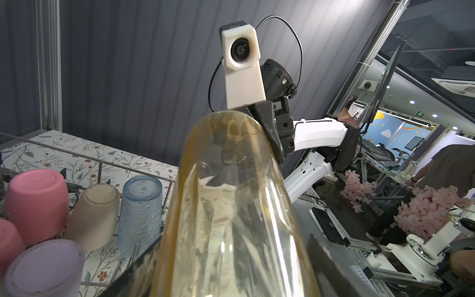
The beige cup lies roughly 0.33 m from the fingertips.
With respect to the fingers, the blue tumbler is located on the left.
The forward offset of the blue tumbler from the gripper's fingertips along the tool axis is 0.16 m.
